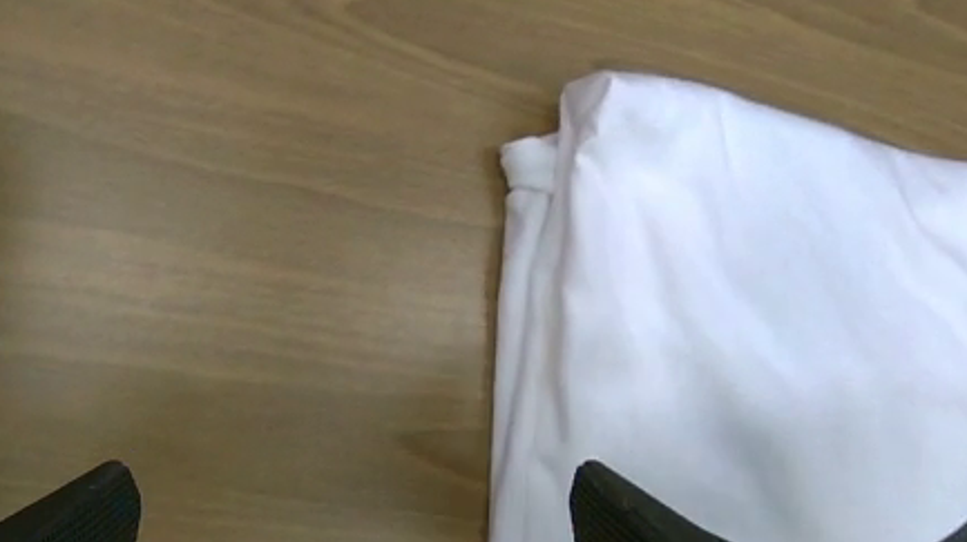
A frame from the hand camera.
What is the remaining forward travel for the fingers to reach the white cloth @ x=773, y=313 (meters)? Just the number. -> 0.142
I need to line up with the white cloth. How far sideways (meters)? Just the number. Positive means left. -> -0.150
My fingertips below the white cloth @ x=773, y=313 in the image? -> yes
